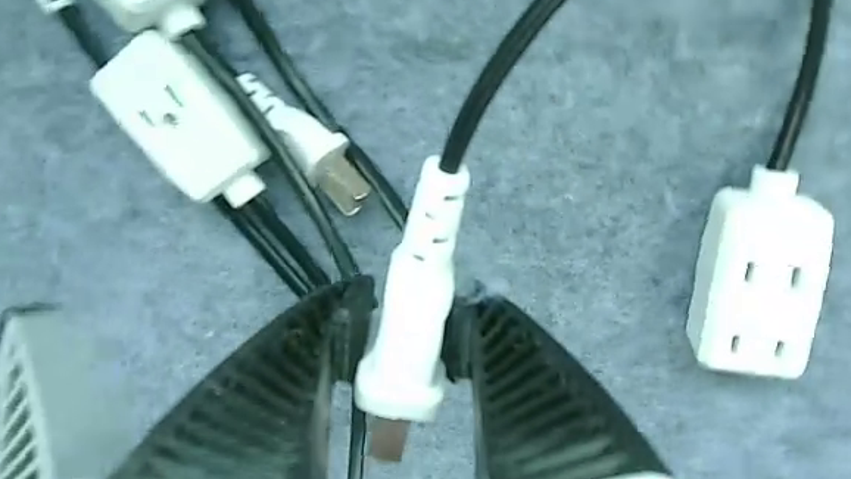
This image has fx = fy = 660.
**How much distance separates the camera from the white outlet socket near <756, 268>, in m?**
0.178 m.

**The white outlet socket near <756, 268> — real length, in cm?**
5.7 cm.

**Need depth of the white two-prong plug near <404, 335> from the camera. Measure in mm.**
116 mm.

